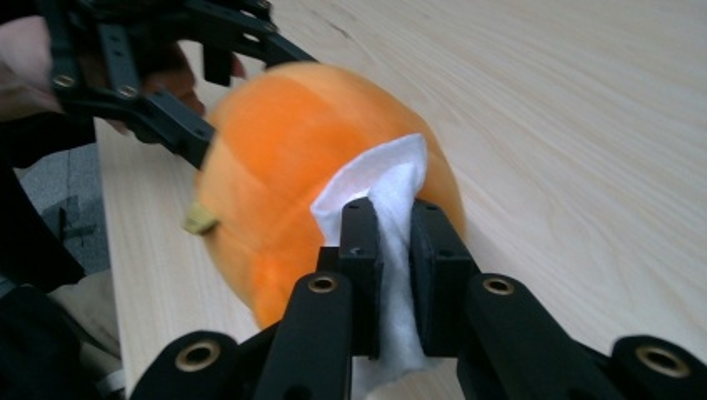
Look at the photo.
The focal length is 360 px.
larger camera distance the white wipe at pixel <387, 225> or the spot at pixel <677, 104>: The spot at pixel <677, 104>.
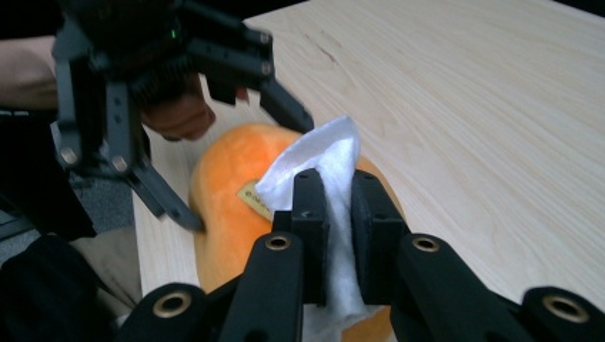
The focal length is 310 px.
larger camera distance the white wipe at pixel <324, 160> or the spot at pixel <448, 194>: The spot at pixel <448, 194>.
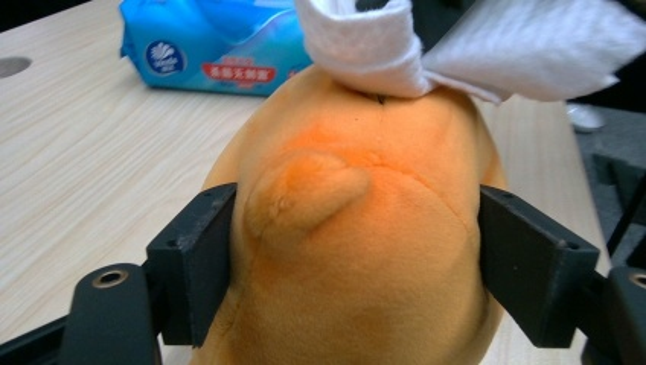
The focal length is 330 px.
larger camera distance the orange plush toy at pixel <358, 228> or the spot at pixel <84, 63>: The spot at pixel <84, 63>.
